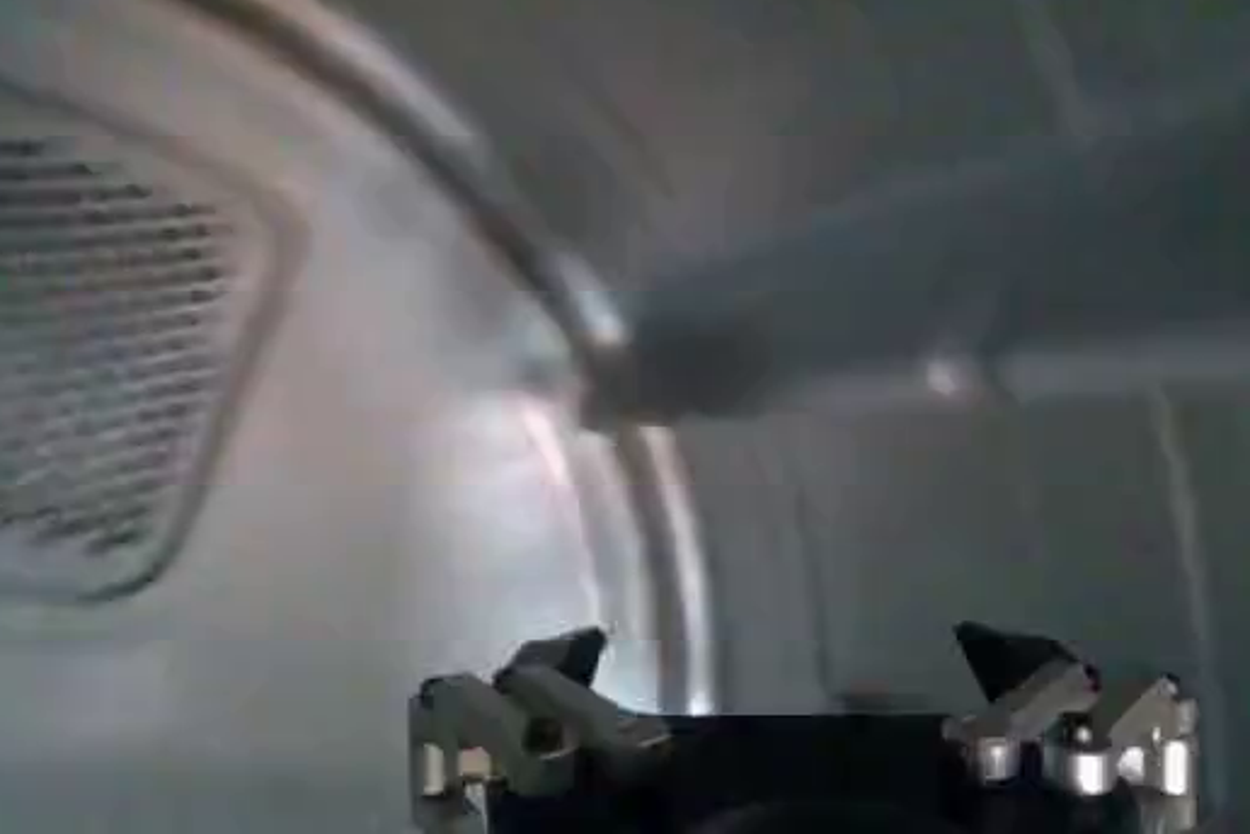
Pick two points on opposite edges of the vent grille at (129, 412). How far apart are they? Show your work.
Real size ≈ 15.8 cm
Edge pixels: (129, 120), (129, 595)
Apparent size = 595 - 120 = 475 px
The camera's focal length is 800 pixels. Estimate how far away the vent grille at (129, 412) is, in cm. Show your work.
Distance from the camera = focal length * real size / apparent size = 800 * 15.8 / 475 = 26.6 cm
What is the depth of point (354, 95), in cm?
28.3
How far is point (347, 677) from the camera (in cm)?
30.9
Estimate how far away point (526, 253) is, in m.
0.32
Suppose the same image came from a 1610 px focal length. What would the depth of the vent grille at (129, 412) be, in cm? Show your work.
Distance from the camera = focal length * real size / apparent size = 1610 * 15.8 / 475 = 53.6 cm
